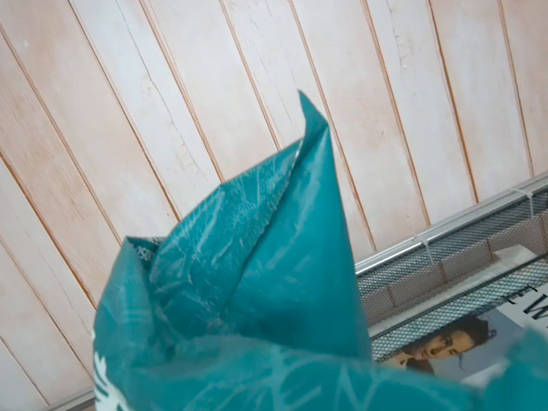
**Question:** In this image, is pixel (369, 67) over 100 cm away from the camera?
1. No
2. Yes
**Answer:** 1. No

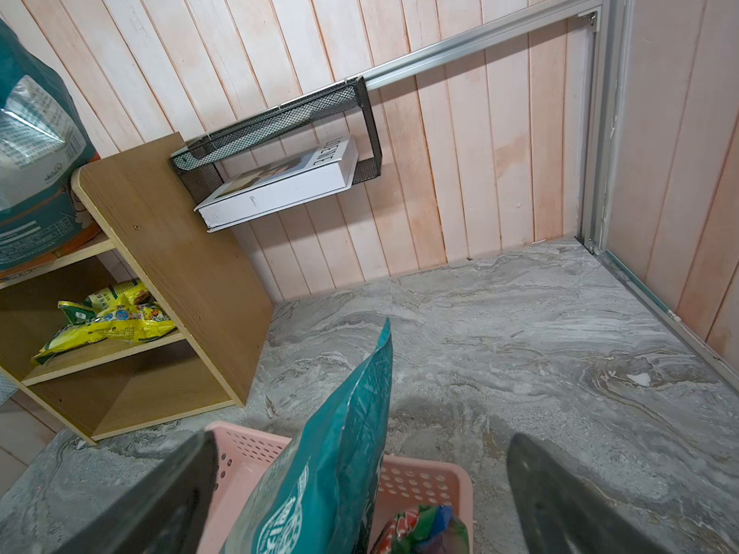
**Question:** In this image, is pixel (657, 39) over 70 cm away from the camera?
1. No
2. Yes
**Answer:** 1. No

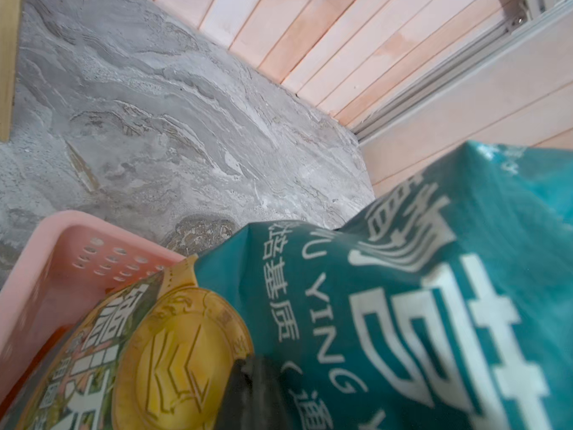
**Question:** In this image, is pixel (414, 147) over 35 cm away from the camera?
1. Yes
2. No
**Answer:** 1. Yes

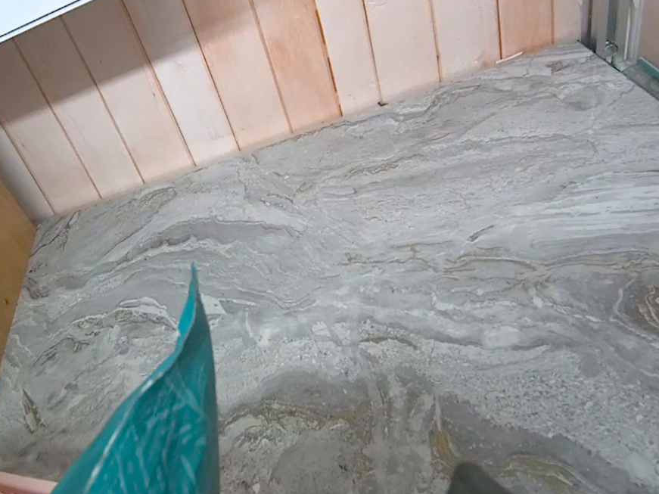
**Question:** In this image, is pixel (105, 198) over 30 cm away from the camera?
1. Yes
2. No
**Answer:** 1. Yes

